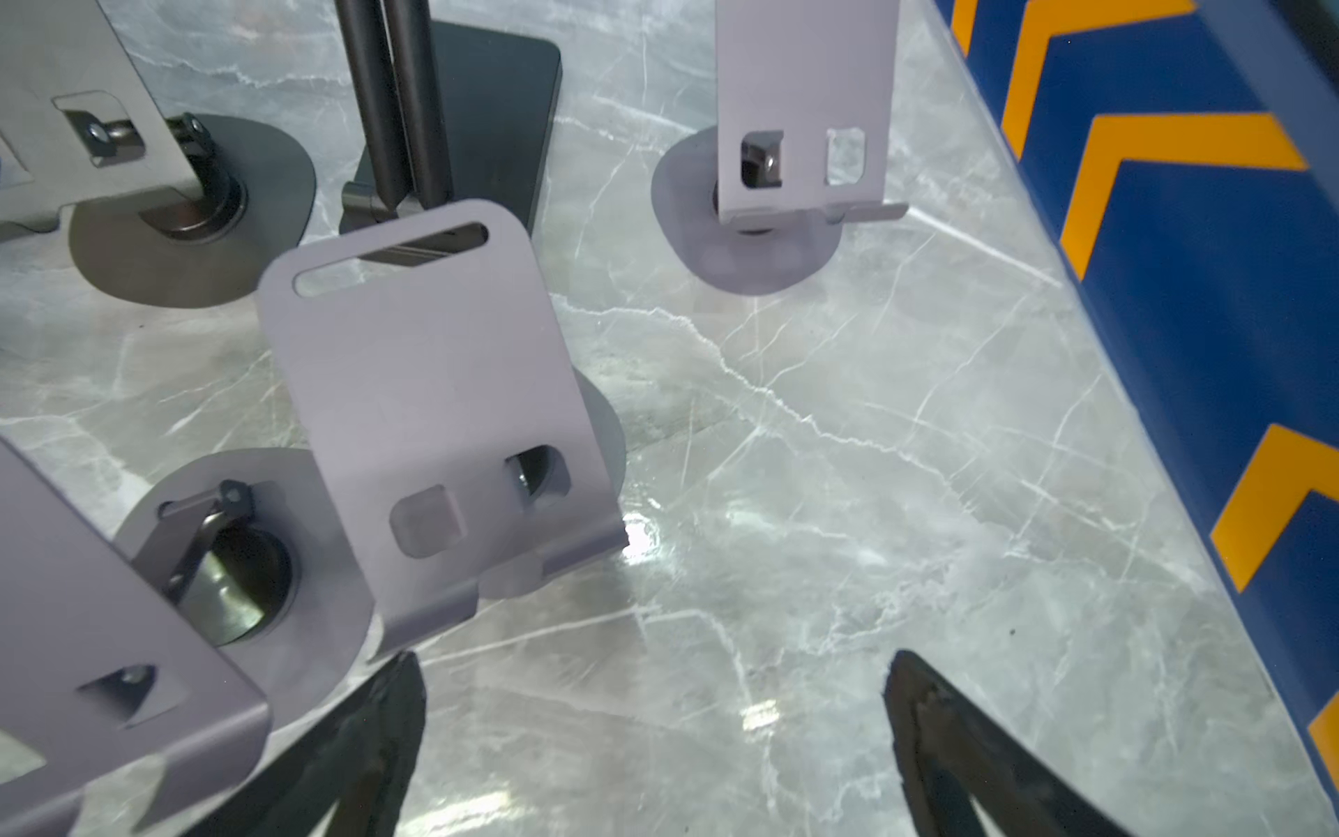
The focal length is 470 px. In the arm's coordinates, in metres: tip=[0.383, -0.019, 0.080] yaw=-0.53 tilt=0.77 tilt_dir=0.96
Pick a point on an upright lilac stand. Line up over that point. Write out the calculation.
Upright lilac stand: at (435, 406)
Where the gripper would land: (640, 632)
Offset right in the image ≈ -0.052 m
Offset up in the image ≈ 0.052 m
Image right, in the arm's axes = (cos(yaw), sin(yaw)) = (cos(-0.53), sin(-0.53)) = (0.863, -0.506)
Image up, in the arm's axes = (-sin(yaw), cos(yaw)) = (0.506, 0.863)
Move = offset right × image right + offset up × image up = -0.052 × (0.863, -0.506) + 0.052 × (0.506, 0.863) = (-0.019, 0.071) m
New position = tip + move = (0.383, -0.019) + (-0.019, 0.071) = (0.364, 0.052) m
Length of the move = √((-0.019)² + 0.071²) = 0.073 m
Lined up before moving (within 0.02 m)? 0.073 ≥ 0.02, so no
